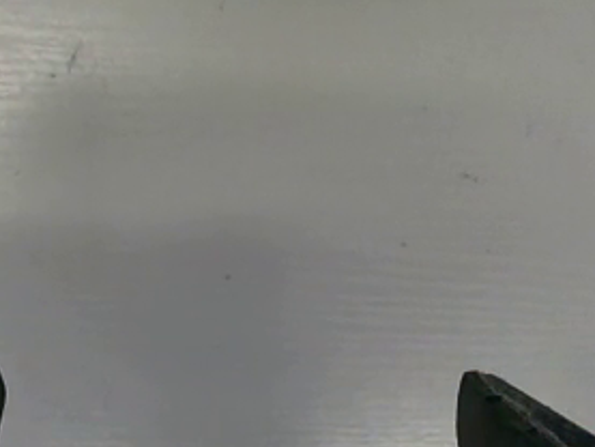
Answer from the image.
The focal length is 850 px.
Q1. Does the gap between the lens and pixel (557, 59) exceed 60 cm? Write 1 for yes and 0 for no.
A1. 0

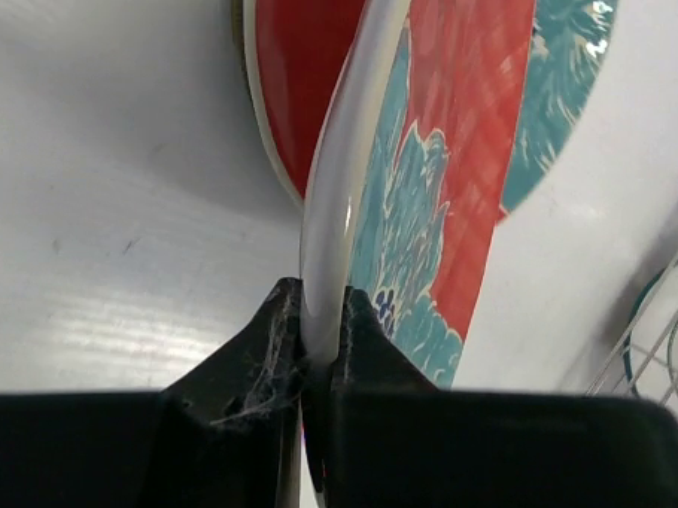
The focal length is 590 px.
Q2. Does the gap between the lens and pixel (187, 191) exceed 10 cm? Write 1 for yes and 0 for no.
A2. 1

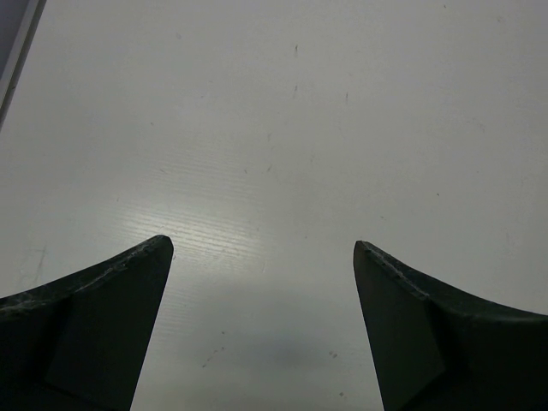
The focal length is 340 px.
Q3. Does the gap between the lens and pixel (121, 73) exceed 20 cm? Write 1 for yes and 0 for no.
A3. 1

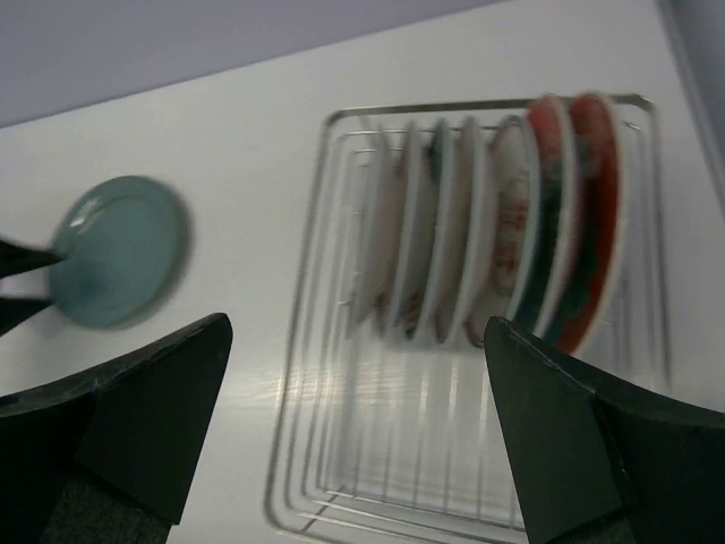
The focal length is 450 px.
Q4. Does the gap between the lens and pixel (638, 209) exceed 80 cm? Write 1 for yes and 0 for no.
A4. 0

